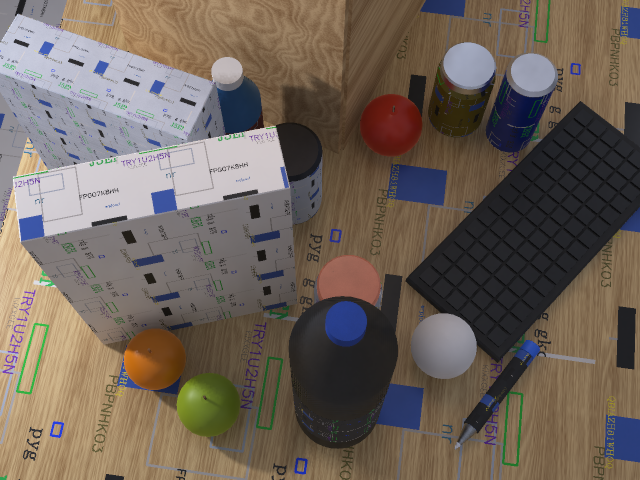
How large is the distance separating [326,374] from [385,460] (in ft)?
0.88

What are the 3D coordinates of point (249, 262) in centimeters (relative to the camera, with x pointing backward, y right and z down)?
(-86.3, -6.4, 2.1)

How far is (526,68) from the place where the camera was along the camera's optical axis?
0.96 m

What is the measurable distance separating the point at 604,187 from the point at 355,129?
28.6 centimetres

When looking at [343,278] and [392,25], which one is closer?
[343,278]

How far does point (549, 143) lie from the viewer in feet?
3.49

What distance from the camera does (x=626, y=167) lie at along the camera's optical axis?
105.4 centimetres

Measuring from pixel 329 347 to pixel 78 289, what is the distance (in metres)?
0.26

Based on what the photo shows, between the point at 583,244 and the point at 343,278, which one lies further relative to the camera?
the point at 583,244

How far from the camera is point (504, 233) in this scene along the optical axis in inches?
40.33

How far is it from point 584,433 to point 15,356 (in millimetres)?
595

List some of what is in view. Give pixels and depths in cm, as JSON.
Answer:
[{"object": "box", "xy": [165, 233], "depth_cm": 75.9}, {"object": "bottle", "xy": [341, 369], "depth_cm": 71.5}]

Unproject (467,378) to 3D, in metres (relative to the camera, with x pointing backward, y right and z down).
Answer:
(-0.984, 0.154, 0.144)

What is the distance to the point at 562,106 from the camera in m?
1.10

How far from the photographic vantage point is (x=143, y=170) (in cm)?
73.5

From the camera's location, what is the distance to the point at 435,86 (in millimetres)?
1025

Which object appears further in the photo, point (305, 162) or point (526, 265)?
point (526, 265)

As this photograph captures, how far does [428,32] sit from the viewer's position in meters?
1.14
